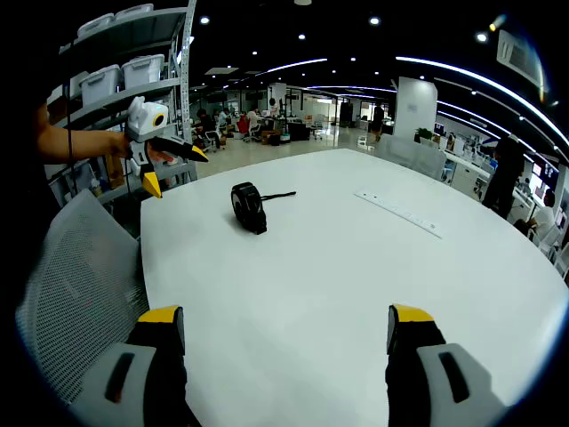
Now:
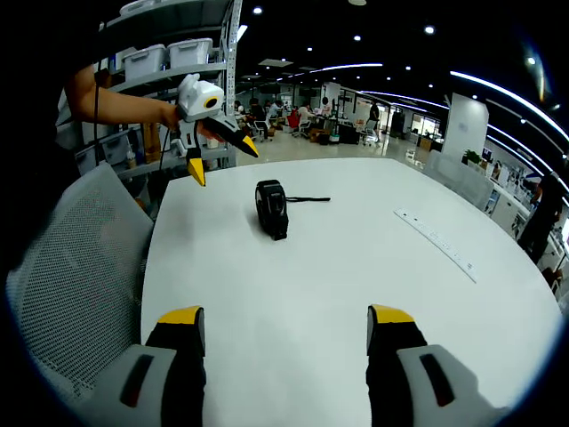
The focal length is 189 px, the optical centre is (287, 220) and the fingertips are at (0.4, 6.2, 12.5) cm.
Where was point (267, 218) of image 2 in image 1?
[246, 216]
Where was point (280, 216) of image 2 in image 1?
[258, 213]
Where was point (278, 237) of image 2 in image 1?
[260, 230]
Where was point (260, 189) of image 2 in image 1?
[236, 192]
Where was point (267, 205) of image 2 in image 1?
[245, 205]
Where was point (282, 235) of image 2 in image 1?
[263, 228]
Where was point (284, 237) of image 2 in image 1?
[265, 230]
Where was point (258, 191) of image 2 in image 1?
[234, 194]
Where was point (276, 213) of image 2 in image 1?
[254, 210]
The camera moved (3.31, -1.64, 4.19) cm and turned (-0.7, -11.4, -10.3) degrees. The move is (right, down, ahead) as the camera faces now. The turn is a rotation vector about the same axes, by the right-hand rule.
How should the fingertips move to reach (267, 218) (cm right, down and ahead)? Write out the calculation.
Same point in image 1: (246, 216)
Lens distortion: small
With the camera's turn undone = (246, 216) rotated by (0.7, 11.4, 10.3) degrees = (286, 210)
Parallax in x = 286 - 267 = 19 px
Pixels from centre = 286 - 287 = -1 px
Depth = (focal length * move right - pixels from centre * move ahead) / parallax = (189 * 3.31 - (-1) * 4.19) / 19 = (625.59 - (-4.19)) / 19 = 629.78 / 19 = 33.1 cm
Right of the camera = (x - centre x) * depth / focal length = (267 - 287) * 33.1 / 189 = -3.5 cm
Down from the camera = (y - centre y) * depth / focal length = (218 - 220) * 33.1 / 189 = -0.4 cm
Offset = (right, down, depth) - fingertips = (-3.5, -0.4, 33.1) - (0.4, 6.2, 12.5) = (-3.9, -6.6, 20.6) cm
Is that point where the fingertips would close? no
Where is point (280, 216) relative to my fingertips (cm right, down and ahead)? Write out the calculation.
Same point in image 1: (258, 213)
Lens distortion: small
With the camera's turn undone = (258, 213) rotated by (0.7, 11.4, 10.3) degrees = (298, 209)
Parallax in x = 298 - 280 = 18 px
Pixels from centre = 298 - 287 = 11 px
Depth = (focal length * move right - pixels from centre * move ahead) / parallax = (189 * 3.31 - 11 * 4.19) / 18 = (625.59 - 46.09) / 18 = 579.5 / 18 = 32.2 cm
Right of the camera = (x - centre x) * depth / focal length = (280 - 287) * 32.2 / 189 = -1.2 cm
Down from the camera = (y - centre y) * depth / focal length = (216 - 220) * 32.2 / 189 = -0.7 cm
Offset = (right, down, depth) - fingertips = (-1.2, -0.7, 32.2) - (0.4, 6.2, 12.5) = (-1.6, -6.9, 19.7) cm
Is that point where the fingertips would close? no
